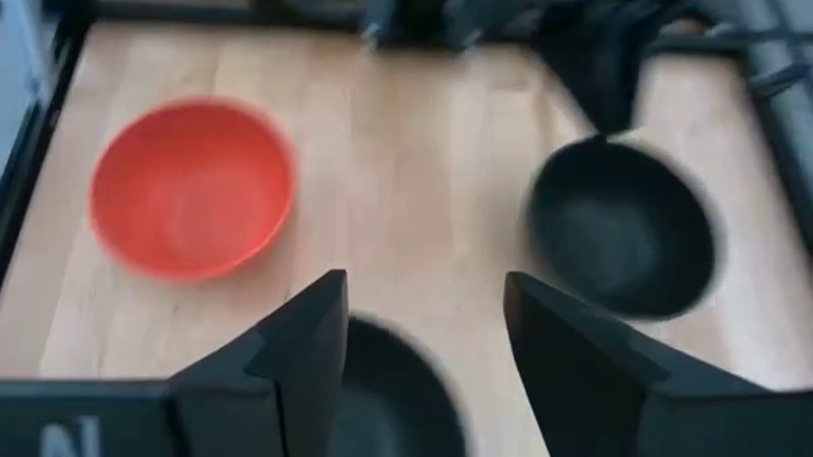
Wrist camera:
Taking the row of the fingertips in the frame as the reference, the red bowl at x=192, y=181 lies above it.
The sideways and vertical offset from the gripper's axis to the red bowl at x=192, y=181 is 6.7 in left and 1.7 in down.
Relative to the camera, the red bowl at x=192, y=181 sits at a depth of 14.8 in.
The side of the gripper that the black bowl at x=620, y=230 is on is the right.
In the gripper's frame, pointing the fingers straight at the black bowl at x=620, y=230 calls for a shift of 8.2 in right and 3.5 in down.
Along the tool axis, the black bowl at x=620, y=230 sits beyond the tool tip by 10.6 in.
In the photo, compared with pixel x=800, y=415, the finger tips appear higher.
